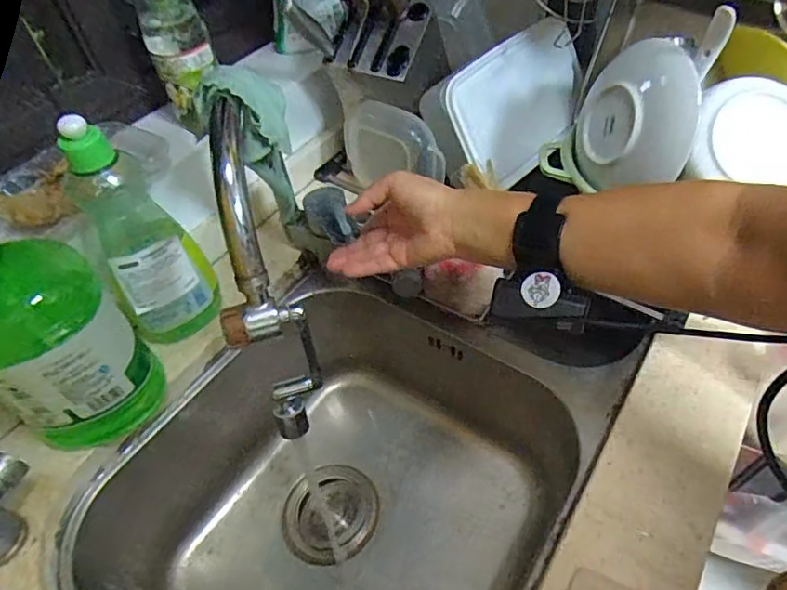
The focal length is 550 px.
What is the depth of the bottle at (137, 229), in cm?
51.6
